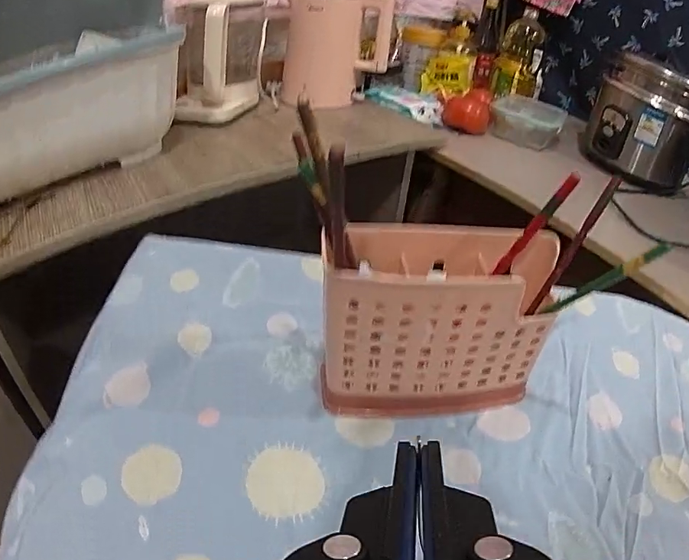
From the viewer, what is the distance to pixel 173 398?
0.381m

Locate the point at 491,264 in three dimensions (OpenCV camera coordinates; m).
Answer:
(0.120, -0.014, 0.374)

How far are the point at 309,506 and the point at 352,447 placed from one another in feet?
0.205

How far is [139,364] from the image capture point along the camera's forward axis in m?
0.405

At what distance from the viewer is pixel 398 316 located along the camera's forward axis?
1.058ft

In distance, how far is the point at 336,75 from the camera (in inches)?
32.59

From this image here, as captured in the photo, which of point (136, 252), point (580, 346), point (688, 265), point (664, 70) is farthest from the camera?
point (664, 70)

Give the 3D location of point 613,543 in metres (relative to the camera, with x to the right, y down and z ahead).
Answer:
(0.204, 0.203, 0.278)

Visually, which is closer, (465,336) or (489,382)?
(465,336)

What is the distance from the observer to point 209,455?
34.2cm

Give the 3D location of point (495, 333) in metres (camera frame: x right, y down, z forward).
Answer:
(0.114, 0.039, 0.340)

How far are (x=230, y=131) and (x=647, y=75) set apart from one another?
2.495 feet

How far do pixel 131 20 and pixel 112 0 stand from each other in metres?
0.052

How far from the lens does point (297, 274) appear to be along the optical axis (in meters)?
0.515

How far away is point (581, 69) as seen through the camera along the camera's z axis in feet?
3.599

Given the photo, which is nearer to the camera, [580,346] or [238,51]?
[580,346]

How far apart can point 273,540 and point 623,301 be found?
1.579 ft

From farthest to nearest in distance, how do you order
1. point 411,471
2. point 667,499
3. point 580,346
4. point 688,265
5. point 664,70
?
1. point 664,70
2. point 688,265
3. point 580,346
4. point 667,499
5. point 411,471

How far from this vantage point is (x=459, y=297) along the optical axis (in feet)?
1.023

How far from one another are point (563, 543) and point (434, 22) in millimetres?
1222

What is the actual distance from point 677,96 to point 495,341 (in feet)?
2.381

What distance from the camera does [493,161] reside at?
0.799 m

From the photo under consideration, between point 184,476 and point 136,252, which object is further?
point 136,252
